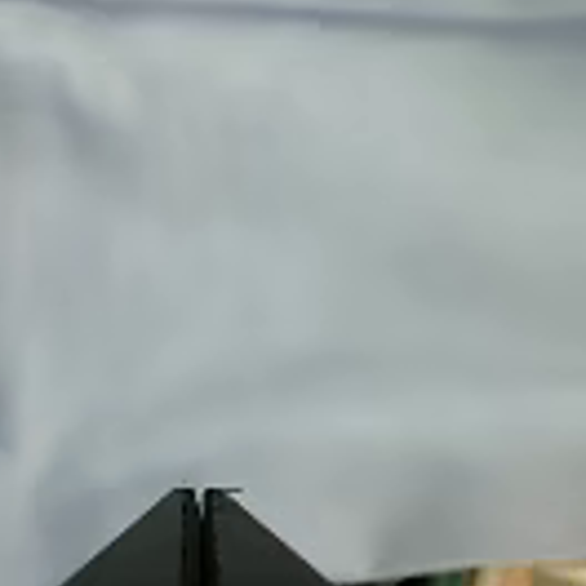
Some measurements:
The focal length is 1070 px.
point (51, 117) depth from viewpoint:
28 cm.
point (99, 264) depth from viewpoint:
31 cm.
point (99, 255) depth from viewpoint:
31 cm.
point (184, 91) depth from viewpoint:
34 cm.
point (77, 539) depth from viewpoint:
32 cm.
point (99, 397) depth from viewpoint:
32 cm.
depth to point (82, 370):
31 cm.
